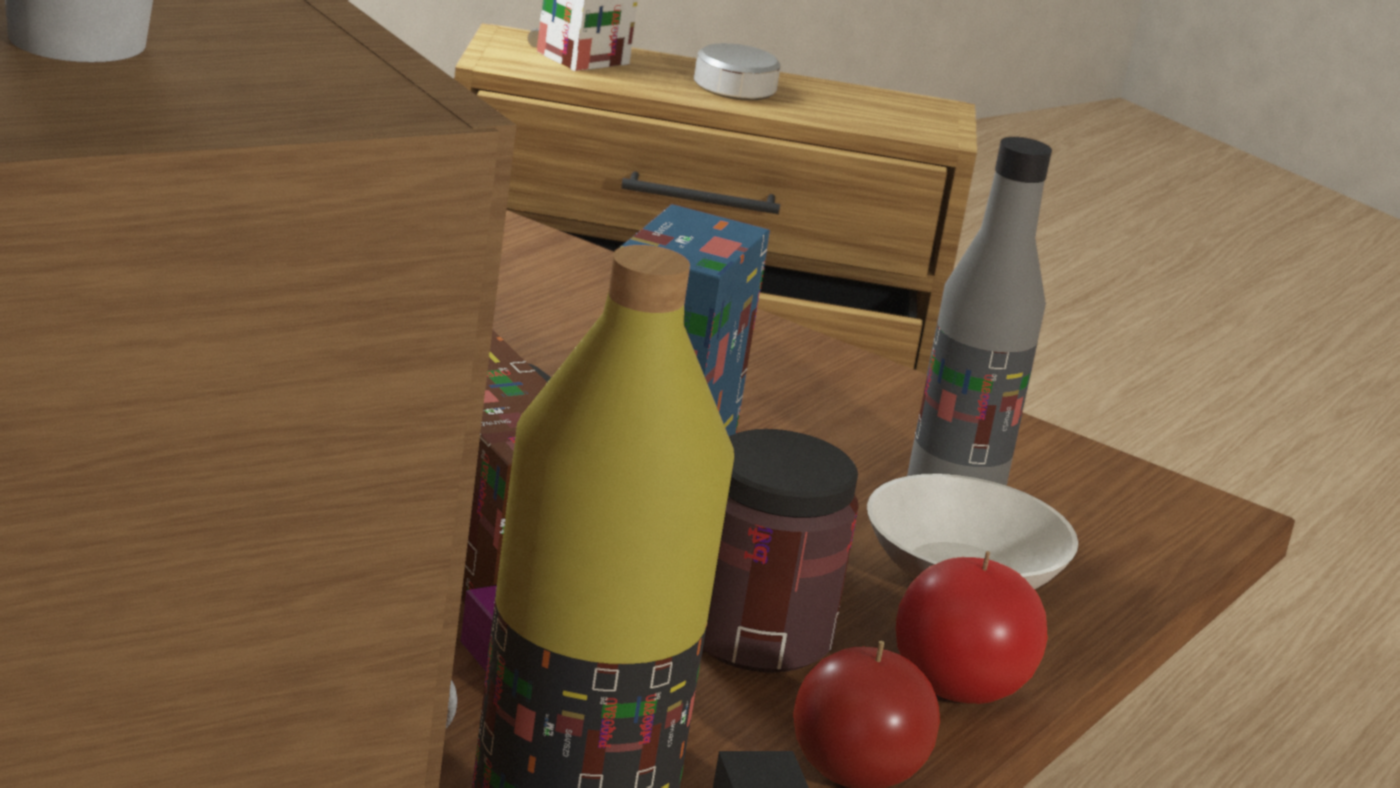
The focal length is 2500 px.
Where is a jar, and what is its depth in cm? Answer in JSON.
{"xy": [781, 551], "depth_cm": 127.3}
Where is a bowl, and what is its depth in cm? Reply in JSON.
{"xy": [969, 525], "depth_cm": 147.3}
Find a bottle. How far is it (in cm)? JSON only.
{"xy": [608, 551], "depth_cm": 97.5}
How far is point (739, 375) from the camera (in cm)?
148.4
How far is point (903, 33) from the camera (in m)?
4.67
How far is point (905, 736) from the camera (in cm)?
119.0
